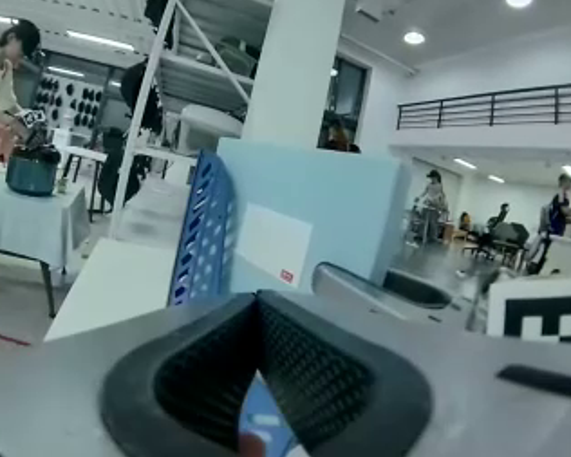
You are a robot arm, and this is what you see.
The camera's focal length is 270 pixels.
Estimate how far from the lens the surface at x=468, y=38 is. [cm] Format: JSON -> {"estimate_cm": 523.0}
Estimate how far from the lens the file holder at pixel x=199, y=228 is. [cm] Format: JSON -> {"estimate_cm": 33.3}
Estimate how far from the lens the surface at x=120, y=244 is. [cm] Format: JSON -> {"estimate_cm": 71.1}
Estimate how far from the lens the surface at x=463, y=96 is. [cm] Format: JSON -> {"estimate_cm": 552.0}
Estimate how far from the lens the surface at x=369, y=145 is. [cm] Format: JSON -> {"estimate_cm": 692.6}
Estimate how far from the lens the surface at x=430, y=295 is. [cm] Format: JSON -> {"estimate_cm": 20.8}
